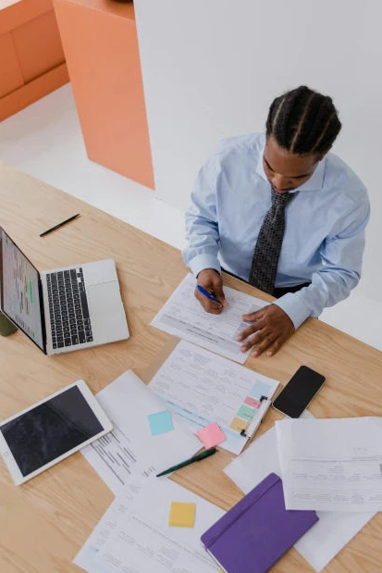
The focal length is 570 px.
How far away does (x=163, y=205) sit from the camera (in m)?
3.07

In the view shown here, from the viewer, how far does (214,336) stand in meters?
1.44

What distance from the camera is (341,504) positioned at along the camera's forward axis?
45.1 inches

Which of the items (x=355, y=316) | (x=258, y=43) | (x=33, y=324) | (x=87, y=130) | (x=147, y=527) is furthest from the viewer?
(x=87, y=130)

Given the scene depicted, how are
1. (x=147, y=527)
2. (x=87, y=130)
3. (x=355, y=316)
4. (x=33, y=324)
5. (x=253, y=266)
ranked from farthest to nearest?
1. (x=87, y=130)
2. (x=355, y=316)
3. (x=253, y=266)
4. (x=33, y=324)
5. (x=147, y=527)

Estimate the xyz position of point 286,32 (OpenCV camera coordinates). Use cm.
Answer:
(34, -90, 201)

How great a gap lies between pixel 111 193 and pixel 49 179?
1.29ft

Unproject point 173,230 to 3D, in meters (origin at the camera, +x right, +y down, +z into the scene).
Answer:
(-0.09, -0.29, 2.92)

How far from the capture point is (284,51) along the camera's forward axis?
2060 mm

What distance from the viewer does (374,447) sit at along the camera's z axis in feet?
4.01

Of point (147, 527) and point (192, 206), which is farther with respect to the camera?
point (192, 206)

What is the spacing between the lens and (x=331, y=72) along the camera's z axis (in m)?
2.00

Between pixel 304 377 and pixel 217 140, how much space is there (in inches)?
59.1

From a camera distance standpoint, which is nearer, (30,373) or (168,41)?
(30,373)

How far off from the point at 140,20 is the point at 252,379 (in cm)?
175

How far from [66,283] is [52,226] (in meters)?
0.26

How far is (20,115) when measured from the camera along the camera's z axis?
3804mm

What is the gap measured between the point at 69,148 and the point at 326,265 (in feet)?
7.66

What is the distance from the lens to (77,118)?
12.2 ft

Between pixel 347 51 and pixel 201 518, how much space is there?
1563mm

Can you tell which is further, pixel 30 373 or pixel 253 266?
pixel 253 266

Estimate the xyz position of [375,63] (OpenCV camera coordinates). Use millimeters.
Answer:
(617, -744, 1880)

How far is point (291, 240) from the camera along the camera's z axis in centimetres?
159
